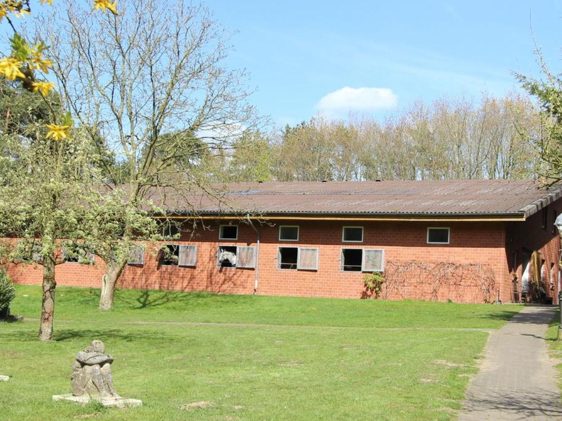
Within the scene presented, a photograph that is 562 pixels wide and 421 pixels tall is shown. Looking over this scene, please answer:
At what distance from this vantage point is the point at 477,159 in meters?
53.8

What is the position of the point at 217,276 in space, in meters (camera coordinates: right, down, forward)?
(-2.71, 2.83, 34.33)

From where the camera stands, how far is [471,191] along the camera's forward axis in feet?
112

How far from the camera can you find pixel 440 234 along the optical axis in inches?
1203

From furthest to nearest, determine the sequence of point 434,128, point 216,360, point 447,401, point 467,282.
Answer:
point 434,128 → point 467,282 → point 216,360 → point 447,401

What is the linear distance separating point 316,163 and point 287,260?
95.6 ft

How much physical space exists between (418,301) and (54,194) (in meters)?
16.6

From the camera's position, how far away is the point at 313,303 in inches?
1154

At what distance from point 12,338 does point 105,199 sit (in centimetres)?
390

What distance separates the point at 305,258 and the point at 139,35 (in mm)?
10786

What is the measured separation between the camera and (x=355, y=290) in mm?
31772

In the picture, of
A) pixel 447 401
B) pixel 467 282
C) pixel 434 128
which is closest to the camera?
pixel 447 401

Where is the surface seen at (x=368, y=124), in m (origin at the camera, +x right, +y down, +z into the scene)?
(6.58, -6.46, 60.57)

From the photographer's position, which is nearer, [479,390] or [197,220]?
[479,390]

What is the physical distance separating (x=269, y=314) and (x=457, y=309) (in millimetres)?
6378

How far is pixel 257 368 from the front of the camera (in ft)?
45.2

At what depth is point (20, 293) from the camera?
33.6 metres

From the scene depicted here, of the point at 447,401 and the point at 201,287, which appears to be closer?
the point at 447,401

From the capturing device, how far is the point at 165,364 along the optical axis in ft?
47.2

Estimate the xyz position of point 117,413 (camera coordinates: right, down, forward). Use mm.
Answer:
(-1933, 2405, 9468)

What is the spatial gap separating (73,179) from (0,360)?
169 inches

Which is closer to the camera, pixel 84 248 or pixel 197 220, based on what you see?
pixel 84 248

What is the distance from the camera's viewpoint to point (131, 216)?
17332mm
